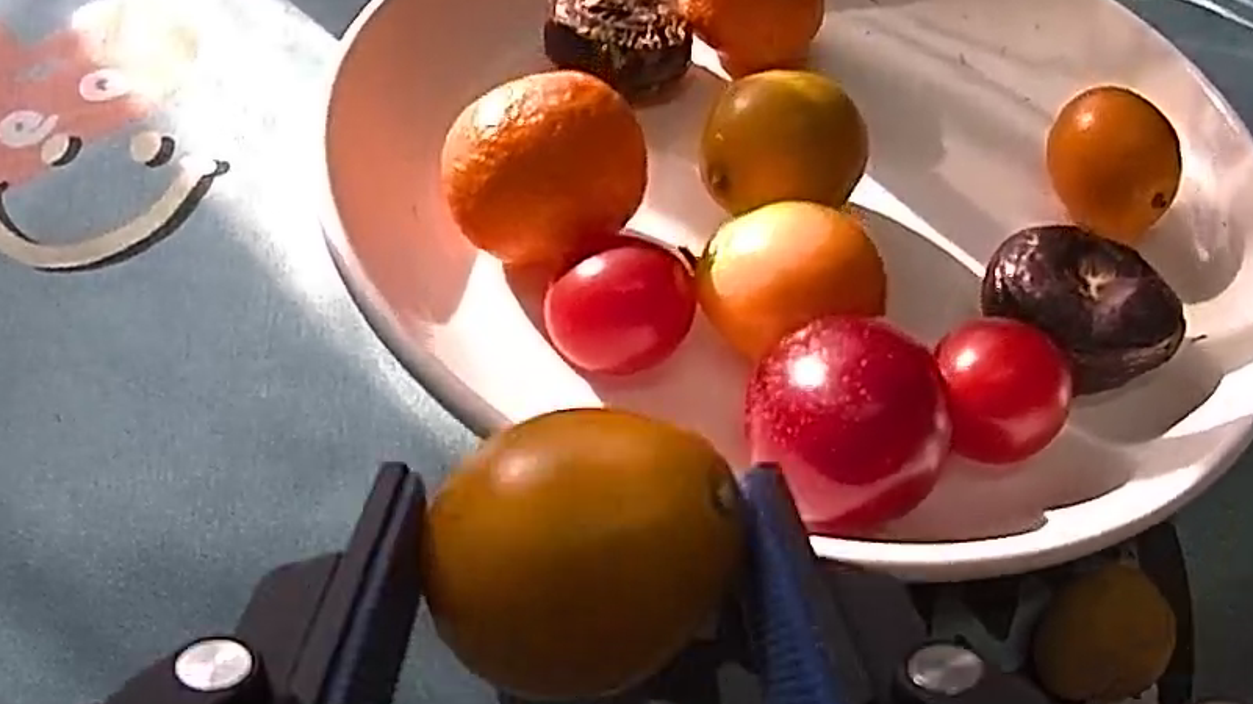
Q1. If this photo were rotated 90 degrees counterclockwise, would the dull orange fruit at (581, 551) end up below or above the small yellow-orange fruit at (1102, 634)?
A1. below

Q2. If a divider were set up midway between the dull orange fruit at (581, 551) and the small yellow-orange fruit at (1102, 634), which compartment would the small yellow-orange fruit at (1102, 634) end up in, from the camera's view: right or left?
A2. right

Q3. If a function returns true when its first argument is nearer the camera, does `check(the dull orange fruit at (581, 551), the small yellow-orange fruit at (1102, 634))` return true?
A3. yes

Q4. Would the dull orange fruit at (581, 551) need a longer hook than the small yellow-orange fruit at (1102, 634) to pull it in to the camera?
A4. no

